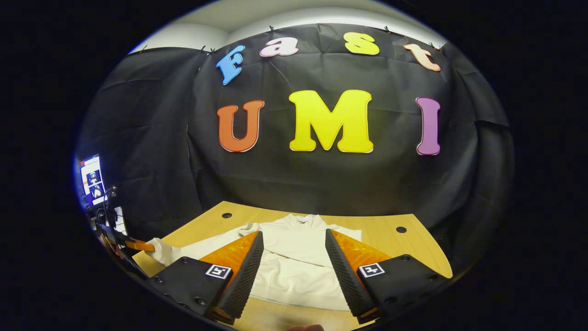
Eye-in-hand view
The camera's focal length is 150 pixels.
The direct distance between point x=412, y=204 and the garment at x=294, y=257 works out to 0.643m.
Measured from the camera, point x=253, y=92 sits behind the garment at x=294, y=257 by 0.227m.
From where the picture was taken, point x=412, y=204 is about 0.562m away.
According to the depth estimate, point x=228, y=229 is 0.562m from the camera.
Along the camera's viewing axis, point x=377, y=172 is 0.571m out.
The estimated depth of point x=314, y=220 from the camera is 0.646m.
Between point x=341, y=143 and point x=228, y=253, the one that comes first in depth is point x=228, y=253.
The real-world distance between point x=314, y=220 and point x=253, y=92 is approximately 0.780m.
